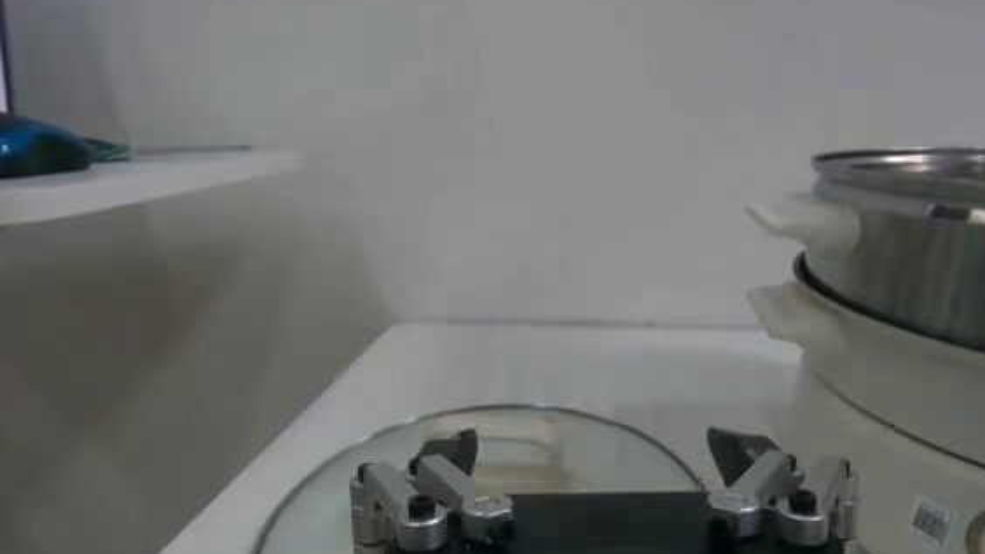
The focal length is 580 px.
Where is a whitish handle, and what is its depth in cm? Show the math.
Position in the image: (805, 219)
Endpoints: (757, 204), (857, 241)
Apparent size = sqrt((857 - 757)**2 + (241 - 204)**2) = 107 px
Physical size ~ 6.3 cm
Depth = focal length * physical size / apparent size = 580 * 6.3 / 107 = 34.1 cm
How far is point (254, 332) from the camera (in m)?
0.738
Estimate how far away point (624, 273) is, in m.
0.688
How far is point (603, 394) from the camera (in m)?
0.539
